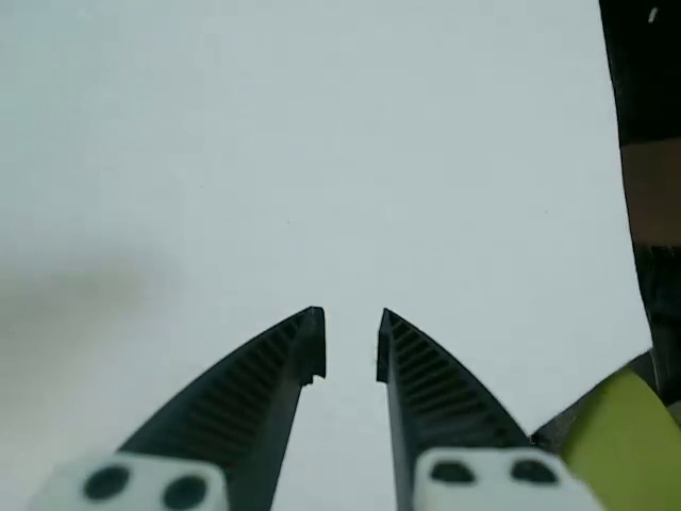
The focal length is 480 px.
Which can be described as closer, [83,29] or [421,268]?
[83,29]

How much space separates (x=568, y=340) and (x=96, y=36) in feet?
0.884

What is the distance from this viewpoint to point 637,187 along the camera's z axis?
121.7 centimetres

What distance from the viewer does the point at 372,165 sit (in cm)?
20.7

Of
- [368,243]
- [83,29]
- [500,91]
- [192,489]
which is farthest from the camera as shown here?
[500,91]

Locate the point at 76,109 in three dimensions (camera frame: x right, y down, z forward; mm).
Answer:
(-86, -46, 151)

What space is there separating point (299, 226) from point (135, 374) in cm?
7.8

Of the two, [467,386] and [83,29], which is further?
[83,29]

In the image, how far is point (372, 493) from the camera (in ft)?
0.711

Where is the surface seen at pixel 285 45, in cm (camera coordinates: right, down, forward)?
(-2.5, -8.1, 18.6)

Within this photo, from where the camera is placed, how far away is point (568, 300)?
0.907 ft

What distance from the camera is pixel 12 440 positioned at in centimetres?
14.3

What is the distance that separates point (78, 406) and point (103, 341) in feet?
0.069

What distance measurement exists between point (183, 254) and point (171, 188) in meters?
0.023

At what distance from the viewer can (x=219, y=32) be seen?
17.4cm

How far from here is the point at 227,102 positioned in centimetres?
17.5

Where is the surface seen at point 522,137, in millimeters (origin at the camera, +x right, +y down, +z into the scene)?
(90, -62, 253)

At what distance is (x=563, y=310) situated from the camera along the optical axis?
274 millimetres

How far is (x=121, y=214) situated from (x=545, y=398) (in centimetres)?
23.5

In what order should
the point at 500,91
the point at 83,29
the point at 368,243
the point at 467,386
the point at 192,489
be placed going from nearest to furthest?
1. the point at 192,489
2. the point at 467,386
3. the point at 83,29
4. the point at 368,243
5. the point at 500,91

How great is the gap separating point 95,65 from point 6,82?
1.01 inches

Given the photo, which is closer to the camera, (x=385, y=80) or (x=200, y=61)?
(x=200, y=61)

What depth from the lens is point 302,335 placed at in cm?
11.9
